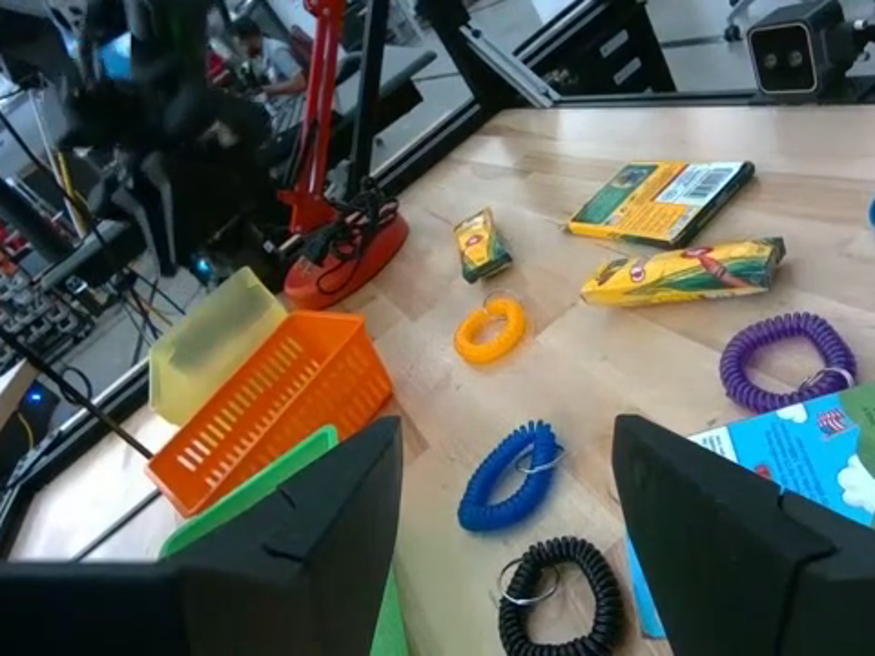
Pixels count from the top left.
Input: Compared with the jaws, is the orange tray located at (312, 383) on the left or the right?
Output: Left
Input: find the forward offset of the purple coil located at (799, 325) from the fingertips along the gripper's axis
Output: 13 centimetres
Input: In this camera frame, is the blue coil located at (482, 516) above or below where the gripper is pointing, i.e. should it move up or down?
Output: Down
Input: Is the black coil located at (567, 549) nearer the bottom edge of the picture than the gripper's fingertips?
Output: Yes
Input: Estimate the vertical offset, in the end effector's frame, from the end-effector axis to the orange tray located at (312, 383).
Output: Down 9 centimetres
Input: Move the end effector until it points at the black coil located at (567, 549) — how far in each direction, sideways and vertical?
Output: Right 3 centimetres and down 10 centimetres
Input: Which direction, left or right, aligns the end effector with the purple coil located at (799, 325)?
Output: Right
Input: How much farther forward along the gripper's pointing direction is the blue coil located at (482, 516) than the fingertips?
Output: 12 centimetres
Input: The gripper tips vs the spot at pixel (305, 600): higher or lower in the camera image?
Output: Higher
